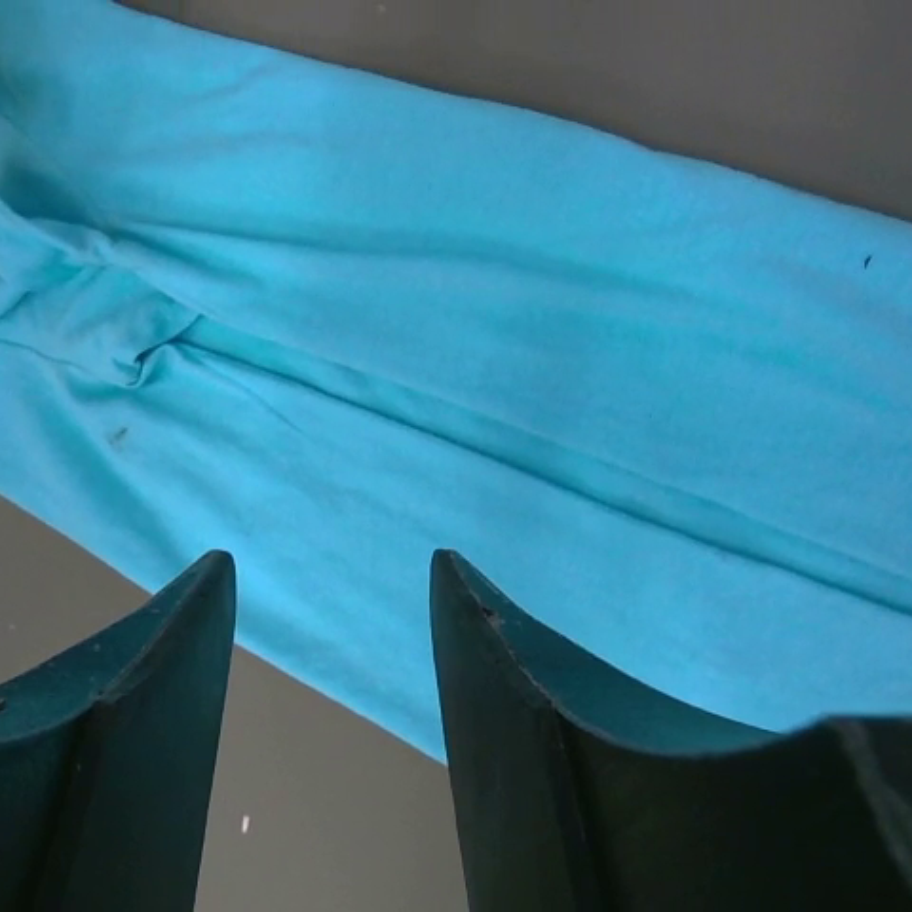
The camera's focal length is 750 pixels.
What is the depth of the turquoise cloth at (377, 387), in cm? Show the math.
Actual span ≈ 21.1 cm
Edge pixels: (295, 676), (459, 100)
Span in the image = √((459 - 295)² + (676 - 100)²) = 599 px
Distance from the camera = focal length × actual span / span in the image = 750 × 21.1 / 599 = 26.4 cm
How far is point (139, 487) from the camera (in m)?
0.302
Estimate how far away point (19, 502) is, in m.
0.330
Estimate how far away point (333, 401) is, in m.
0.266
